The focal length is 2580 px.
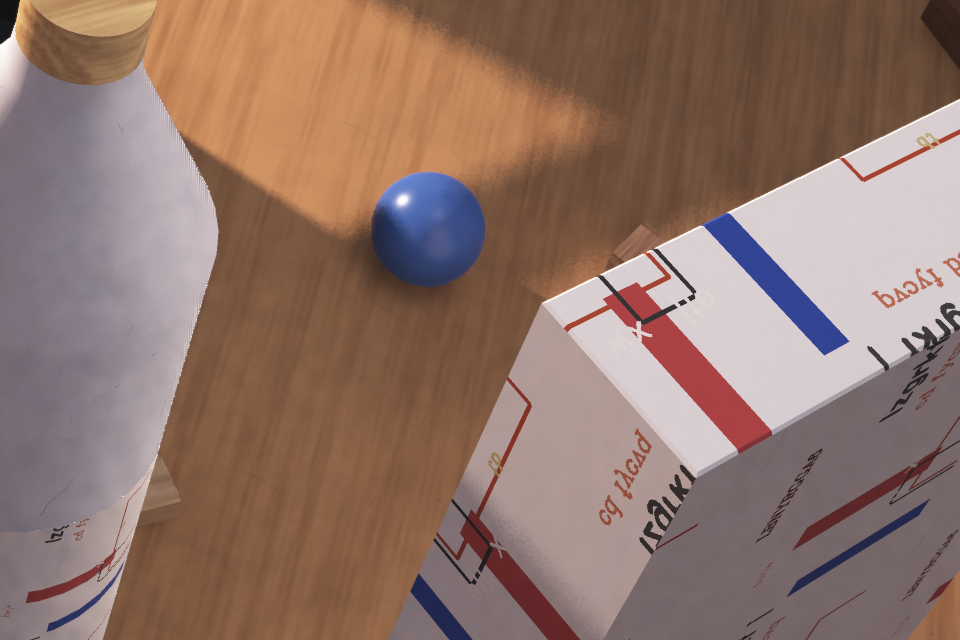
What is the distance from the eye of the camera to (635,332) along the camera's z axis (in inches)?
22.62

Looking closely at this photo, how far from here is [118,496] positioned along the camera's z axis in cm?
68.5

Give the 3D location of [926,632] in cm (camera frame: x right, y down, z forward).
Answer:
(16.1, 11.3, 93.2)

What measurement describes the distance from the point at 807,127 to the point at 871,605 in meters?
0.349

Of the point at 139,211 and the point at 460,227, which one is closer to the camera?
the point at 139,211

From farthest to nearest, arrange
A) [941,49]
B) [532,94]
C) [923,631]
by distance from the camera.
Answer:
[941,49]
[532,94]
[923,631]

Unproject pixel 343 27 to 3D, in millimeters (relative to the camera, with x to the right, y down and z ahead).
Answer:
(-55, -119, 1045)

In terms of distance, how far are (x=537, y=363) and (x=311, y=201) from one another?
0.410 m

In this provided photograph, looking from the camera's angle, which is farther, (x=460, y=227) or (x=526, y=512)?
(x=460, y=227)

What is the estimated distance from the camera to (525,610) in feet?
2.050

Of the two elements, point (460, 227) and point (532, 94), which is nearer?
point (460, 227)

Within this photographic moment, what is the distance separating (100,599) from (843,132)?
468 mm

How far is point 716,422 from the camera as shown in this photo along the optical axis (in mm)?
564

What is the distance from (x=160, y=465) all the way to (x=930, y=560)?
262 millimetres

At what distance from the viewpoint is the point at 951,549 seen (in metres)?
0.791

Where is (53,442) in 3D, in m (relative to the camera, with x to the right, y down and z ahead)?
(-0.106, 0.031, 0.643)

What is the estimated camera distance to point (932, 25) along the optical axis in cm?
114.0

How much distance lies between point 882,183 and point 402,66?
17.30 inches

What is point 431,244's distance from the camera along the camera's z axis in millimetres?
939

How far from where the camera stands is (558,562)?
0.606 metres

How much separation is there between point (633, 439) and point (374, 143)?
46.0cm

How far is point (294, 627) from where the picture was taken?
0.862 m

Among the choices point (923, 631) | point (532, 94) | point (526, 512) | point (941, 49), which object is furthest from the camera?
point (941, 49)
